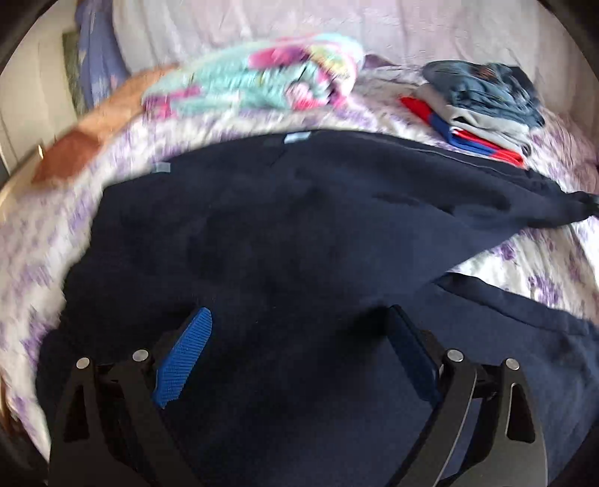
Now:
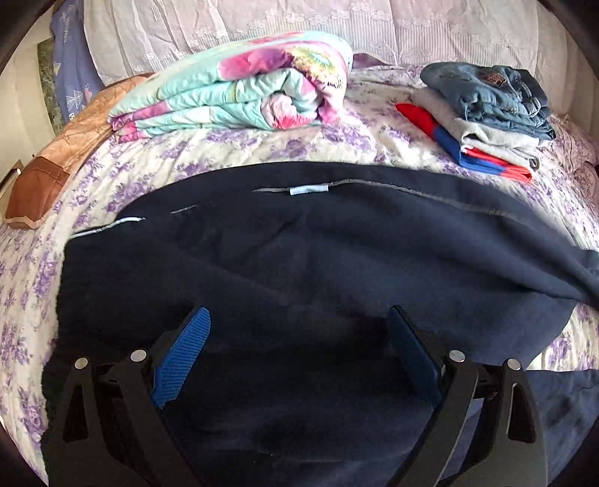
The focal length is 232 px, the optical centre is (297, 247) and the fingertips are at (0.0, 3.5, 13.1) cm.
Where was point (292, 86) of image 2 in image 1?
[309, 76]
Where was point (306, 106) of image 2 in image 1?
[320, 92]
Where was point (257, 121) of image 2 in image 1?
[279, 103]
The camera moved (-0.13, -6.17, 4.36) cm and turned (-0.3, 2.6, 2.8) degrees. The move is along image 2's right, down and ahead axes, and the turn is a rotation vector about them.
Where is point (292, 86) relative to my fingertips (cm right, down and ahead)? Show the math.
Match in image 1: (309, 76)
Lens distortion: too large to triangulate
Estimated depth ≈ 23.5 cm
Right of the camera ≈ -0.6 cm
Down from the camera ≈ -19.7 cm
From the fingertips = (right, down, depth) - fingertips = (-0.6, -19.7, 23.5) - (0.0, 3.5, 13.1) = (-0.6, -23.2, 10.4) cm
Between the fingers? no
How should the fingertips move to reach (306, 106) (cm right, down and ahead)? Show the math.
Match in image 1: (320, 92)
Lens distortion: too large to triangulate
Estimated depth ≈ 25.5 cm
Right of the camera ≈ 1.1 cm
Down from the camera ≈ -17.9 cm
From the fingertips = (right, down, depth) - fingertips = (1.1, -17.9, 25.5) - (0.0, 3.5, 13.1) = (1.1, -21.4, 12.4) cm
Between the fingers? no
